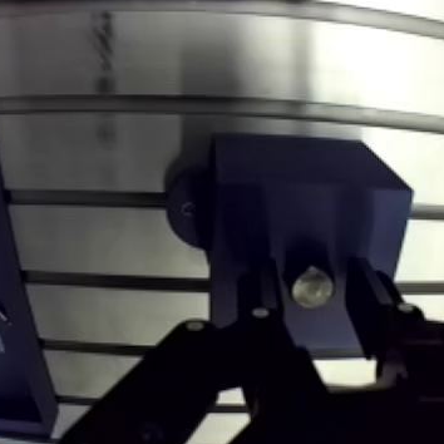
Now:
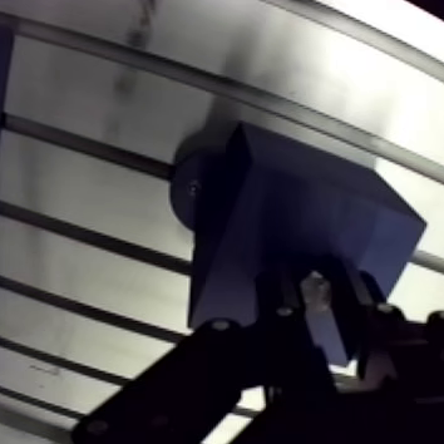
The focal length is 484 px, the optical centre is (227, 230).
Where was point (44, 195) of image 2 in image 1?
[65, 254]
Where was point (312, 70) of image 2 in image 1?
[278, 63]
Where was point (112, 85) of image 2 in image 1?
[95, 135]
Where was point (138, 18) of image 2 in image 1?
[99, 65]
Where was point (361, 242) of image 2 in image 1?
[364, 219]
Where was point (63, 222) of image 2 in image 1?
[91, 274]
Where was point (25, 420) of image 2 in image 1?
out of view
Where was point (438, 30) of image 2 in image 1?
out of view
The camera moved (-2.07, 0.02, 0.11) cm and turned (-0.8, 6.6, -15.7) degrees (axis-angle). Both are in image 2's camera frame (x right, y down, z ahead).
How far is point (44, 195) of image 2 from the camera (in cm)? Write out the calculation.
Match in image 1: (65, 254)
Lens distortion: too large to triangulate
Depth ~ 24.4 cm
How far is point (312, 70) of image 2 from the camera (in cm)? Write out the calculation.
Match in image 1: (278, 63)
Lens distortion: too large to triangulate
Depth ~ 21.7 cm
